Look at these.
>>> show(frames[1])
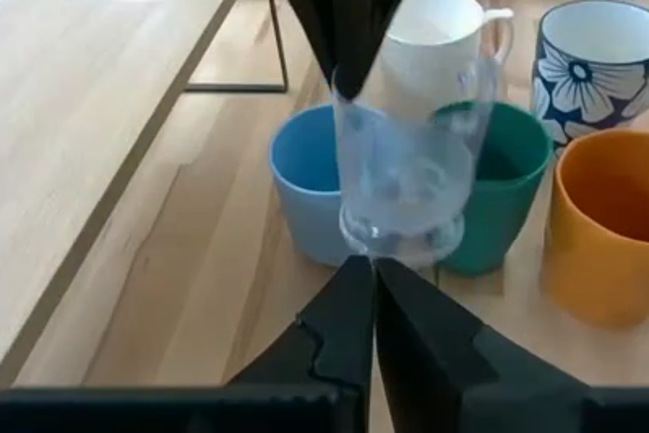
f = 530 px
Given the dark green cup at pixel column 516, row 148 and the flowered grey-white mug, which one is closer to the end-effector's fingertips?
dark green cup

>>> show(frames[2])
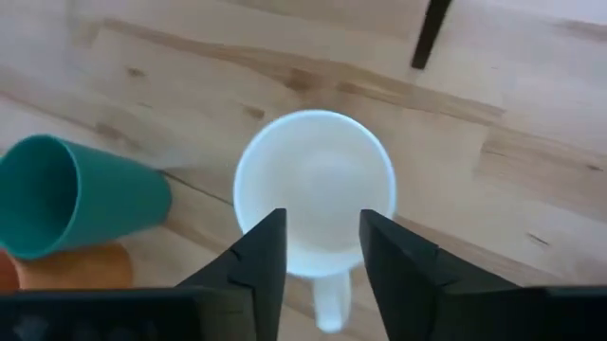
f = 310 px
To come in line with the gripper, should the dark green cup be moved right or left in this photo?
right

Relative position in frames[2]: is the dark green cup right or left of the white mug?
left

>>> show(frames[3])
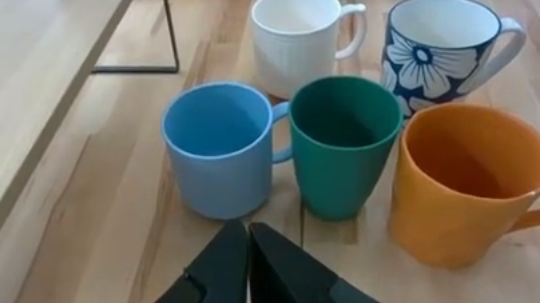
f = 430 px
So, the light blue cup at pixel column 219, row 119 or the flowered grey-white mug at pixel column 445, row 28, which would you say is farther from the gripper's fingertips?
flowered grey-white mug

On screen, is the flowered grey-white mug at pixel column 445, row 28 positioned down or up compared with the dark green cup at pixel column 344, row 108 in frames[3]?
up

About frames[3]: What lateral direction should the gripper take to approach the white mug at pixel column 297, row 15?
right

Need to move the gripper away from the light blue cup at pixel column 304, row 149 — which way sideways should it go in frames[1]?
right

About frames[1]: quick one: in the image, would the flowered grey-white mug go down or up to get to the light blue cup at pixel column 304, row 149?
down

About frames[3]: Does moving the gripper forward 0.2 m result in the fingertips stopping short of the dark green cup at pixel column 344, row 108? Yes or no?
Yes.

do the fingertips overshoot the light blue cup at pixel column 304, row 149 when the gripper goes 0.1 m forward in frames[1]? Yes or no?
No.

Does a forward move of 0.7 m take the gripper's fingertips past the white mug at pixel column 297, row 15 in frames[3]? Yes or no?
Yes.

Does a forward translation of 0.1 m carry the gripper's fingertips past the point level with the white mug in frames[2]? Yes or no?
Yes.

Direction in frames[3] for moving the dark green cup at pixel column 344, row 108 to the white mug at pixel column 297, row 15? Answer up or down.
up

